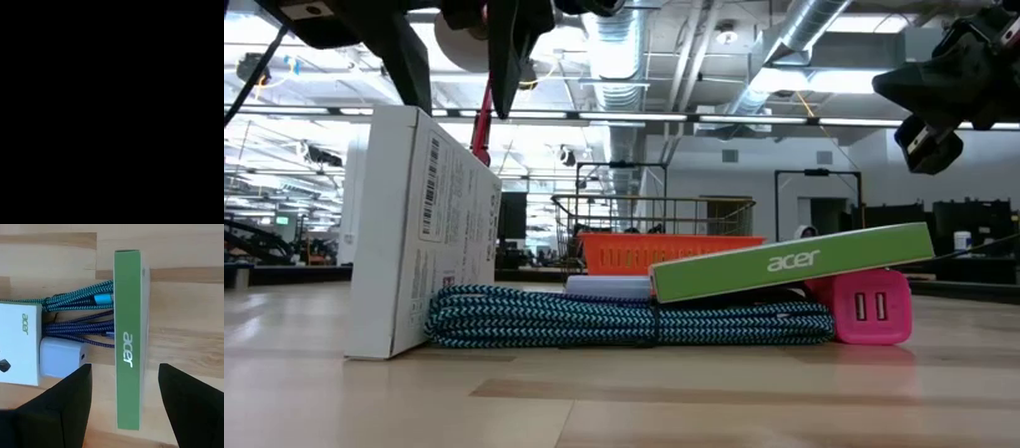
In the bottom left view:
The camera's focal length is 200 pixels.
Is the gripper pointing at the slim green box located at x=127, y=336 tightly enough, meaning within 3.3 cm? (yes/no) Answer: yes
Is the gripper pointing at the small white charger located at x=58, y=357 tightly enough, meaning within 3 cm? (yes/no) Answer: no
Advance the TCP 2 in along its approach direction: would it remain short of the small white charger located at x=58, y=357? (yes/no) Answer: yes
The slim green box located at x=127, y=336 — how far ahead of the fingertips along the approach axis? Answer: 23 mm
